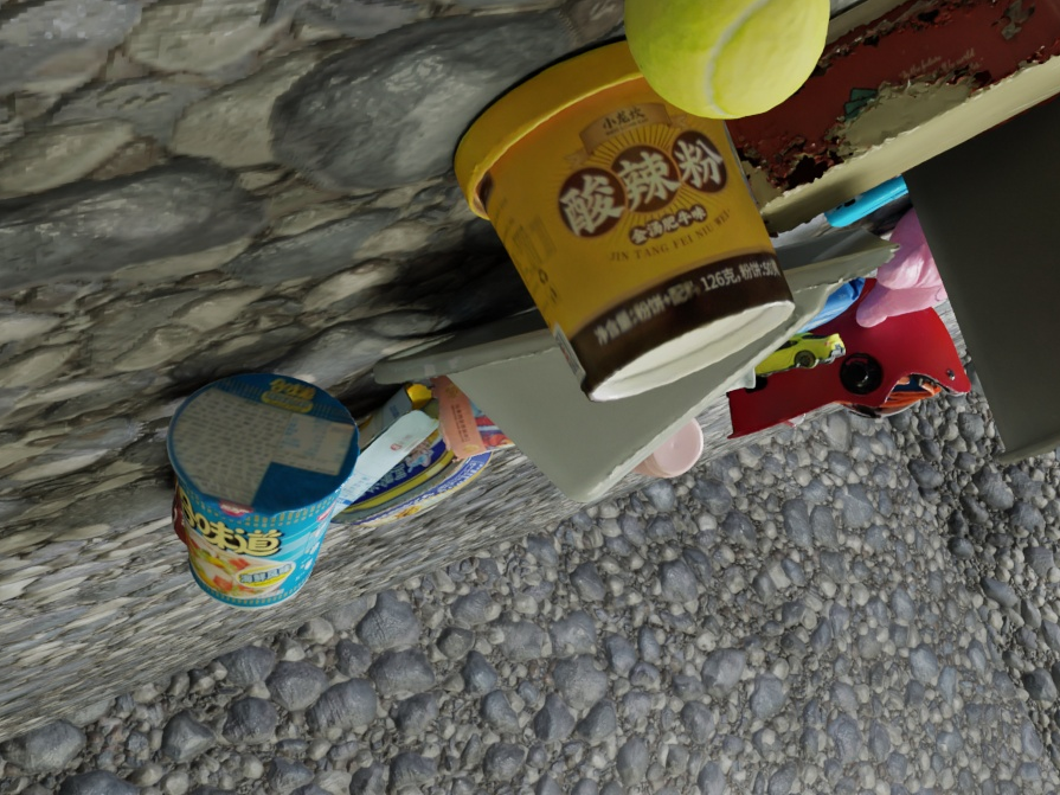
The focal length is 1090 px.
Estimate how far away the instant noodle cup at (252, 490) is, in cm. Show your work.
Edge pixels: (259, 373), (259, 608)
True span ≈ 13.1 cm
Apparent span = 608 − 373 = 235 px
Distance from the camera = focal length × true span ÷ apparent span = 1090 × 13.1 ÷ 235 = 60.8 cm
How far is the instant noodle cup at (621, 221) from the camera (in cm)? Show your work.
Edge pixels: (539, 72), (717, 362)
True span ≈ 14.1 cm
Apparent span = √((717 − 539)² + (362 − 72)²) = 340 px
Distance from the camera = focal length × true span ÷ apparent span = 1090 × 14.1 ÷ 340 = 45.2 cm
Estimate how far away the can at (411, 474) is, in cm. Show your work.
Edge pixels: (425, 386), (349, 525)
True span ≈ 12.3 cm
Apparent span = √((425 − 349)² + (525 − 386)²) = 158 px
Distance from the camera = focal length × true span ÷ apparent span = 1090 × 12.3 ÷ 158 = 84.9 cm
